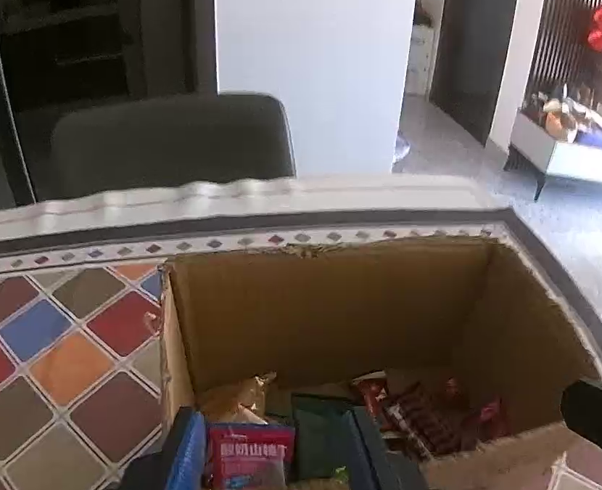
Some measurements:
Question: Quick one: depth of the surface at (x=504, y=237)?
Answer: Approximately 573 mm.

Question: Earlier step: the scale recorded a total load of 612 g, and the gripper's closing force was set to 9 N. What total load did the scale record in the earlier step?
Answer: The scale recorded a total load of 612 g.

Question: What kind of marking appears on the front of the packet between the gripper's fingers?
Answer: Pale printed Chinese characters.

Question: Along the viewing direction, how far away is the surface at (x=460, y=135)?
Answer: Maybe 2887 mm.

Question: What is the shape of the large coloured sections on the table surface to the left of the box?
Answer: Diamond-shaped.

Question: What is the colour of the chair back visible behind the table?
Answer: The chair back is dark grey.

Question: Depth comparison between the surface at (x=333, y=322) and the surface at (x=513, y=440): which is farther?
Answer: The farther one is the surface at (x=333, y=322).

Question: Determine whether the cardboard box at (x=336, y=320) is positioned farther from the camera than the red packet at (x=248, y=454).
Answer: Yes.

